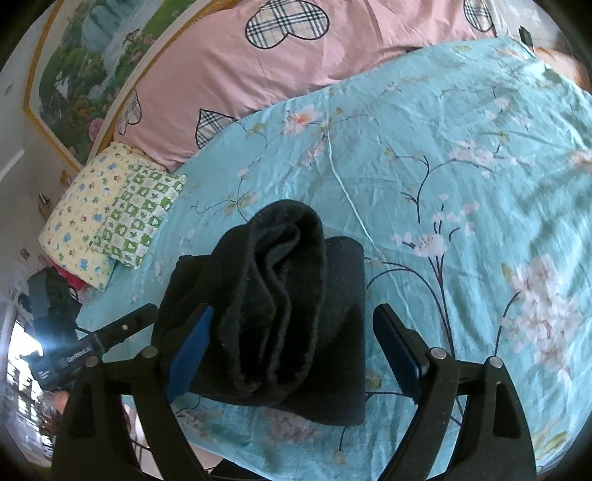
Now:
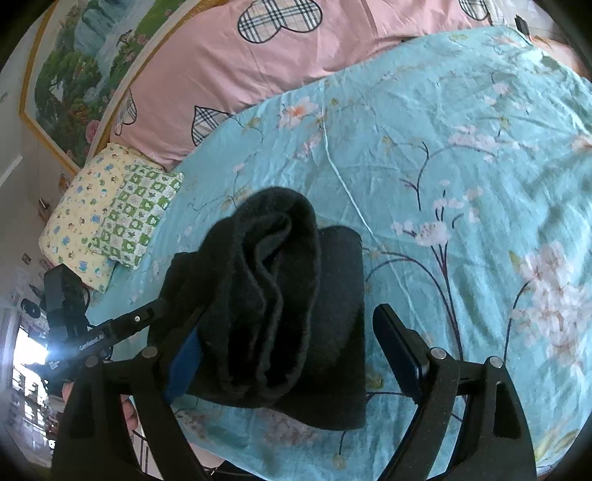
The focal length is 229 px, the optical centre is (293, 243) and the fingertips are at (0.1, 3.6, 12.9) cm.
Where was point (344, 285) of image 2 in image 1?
[347, 291]
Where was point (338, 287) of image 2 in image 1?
[342, 294]
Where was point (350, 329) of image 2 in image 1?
[352, 332]
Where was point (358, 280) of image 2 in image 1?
[360, 287]
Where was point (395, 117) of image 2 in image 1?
[398, 129]
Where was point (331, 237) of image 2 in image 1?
[336, 247]
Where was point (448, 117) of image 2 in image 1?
[449, 131]
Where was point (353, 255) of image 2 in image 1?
[355, 264]
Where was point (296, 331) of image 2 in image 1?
[304, 334]
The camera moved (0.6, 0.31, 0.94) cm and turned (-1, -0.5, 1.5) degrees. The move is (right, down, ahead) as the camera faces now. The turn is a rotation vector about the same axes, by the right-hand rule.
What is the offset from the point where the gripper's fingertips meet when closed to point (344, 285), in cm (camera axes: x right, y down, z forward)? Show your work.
In image 1: (347, 291)
Lens distortion: small
With the camera's turn undone = (347, 291) rotated by (1, 0.5, -1.5) degrees = (350, 285)
Shift in x = 350 - 344 = 6 px, too small to triangulate
Estimated depth ≈ 12.2 cm
Right of the camera = (x - centre x) × depth / focal length = (344 - 293) × 12.2 / 229 = 2.7 cm
Down from the camera = (y - centre y) × depth / focal length = (285 - 243) × 12.2 / 229 = 2.2 cm
From the fingertips = (right, down, depth) - fingertips = (2.7, 2.2, 12.2) - (0.1, 3.6, 12.9) = (2.6, -1.4, -0.7) cm
Between the fingers? maybe
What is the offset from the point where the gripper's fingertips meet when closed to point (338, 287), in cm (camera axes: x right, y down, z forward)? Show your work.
In image 1: (342, 294)
Lens distortion: small
With the camera's turn undone = (342, 294) rotated by (1, 0.5, -1.5) degrees = (345, 289)
Shift in x = 345 - 338 = 7 px, too small to triangulate
Estimated depth ≈ 12.0 cm
Right of the camera = (x - centre x) × depth / focal length = (338 - 293) × 12.0 / 229 = 2.4 cm
Down from the camera = (y - centre y) × depth / focal length = (287 - 243) × 12.0 / 229 = 2.3 cm
From the fingertips = (right, down, depth) - fingertips = (2.4, 2.3, 12.0) - (0.1, 3.6, 12.9) = (2.3, -1.3, -0.9) cm
Between the fingers? maybe
